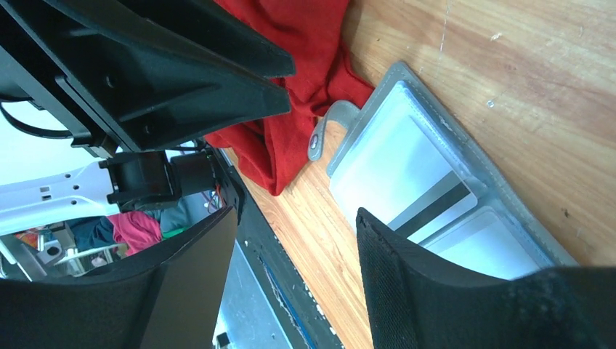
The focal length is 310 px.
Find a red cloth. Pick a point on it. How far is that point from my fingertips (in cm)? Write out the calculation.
Where the fingertips would meet: pixel (292, 214), depth ≈ 14.9 cm
Red cloth: pixel (135, 225), depth ≈ 81.4 cm
Ahead = object depth - fingertip depth = 81.4 - 14.9 = 66.5 cm
Right of the fingertips ≈ -43.8 cm
Down from the fingertips ≈ 11.9 cm
Distance = √(ahead² + right² + down²) = √(66.5² + (-43.8)² + 11.9²) = 80.5 cm
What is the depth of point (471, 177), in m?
0.14
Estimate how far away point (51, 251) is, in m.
0.80
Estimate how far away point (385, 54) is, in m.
0.18
